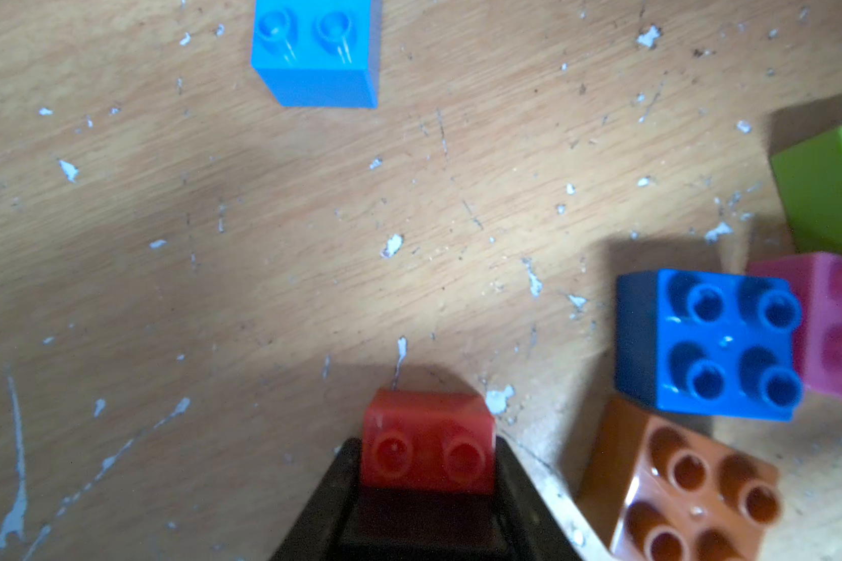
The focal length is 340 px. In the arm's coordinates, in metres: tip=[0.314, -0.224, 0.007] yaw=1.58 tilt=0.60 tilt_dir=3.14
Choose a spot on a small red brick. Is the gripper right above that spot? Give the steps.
Small red brick: at (428, 427)
Where the gripper would land: (418, 453)
Error right in the picture ≈ 0.003 m
Error up in the picture ≈ 0.012 m
Picture right, in the arm's axes = (cos(yaw), sin(yaw)) = (cos(1.58), sin(1.58)) = (-0.009, 1.000)
Picture up, in the arm's axes = (-sin(yaw), cos(yaw)) = (-1.000, -0.009)
Move = error right · picture right + error up · picture up = 0.003 · (-0.009, 1.000) + 0.012 · (-1.000, -0.009) = (-0.012, 0.003) m
Target = tip + move = (0.314, -0.224) + (-0.012, 0.003) = (0.302, -0.221) m
Distance to move = √((-0.012)² + 0.003²) = 0.012 m
Lined up (within 0.02 m)? 0.012 < 0.02, so yes
